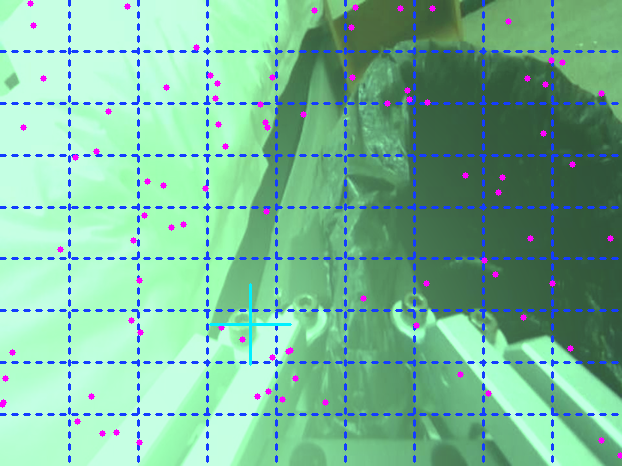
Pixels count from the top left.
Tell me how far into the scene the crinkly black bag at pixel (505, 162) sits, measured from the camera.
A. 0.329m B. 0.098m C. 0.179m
C
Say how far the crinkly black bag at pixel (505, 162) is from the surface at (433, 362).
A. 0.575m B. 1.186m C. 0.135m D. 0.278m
C
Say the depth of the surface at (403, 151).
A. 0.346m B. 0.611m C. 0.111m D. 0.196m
C
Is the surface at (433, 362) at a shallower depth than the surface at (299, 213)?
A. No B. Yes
B
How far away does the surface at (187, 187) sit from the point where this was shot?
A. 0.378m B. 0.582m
A
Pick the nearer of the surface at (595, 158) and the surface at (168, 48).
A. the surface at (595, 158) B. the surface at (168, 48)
A
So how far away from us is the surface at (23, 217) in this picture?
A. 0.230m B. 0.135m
A
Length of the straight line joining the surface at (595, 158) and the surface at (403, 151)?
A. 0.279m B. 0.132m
B
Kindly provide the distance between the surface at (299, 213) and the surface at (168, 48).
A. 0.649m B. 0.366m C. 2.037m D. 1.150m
B
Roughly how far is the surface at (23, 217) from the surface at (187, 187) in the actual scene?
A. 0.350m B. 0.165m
B
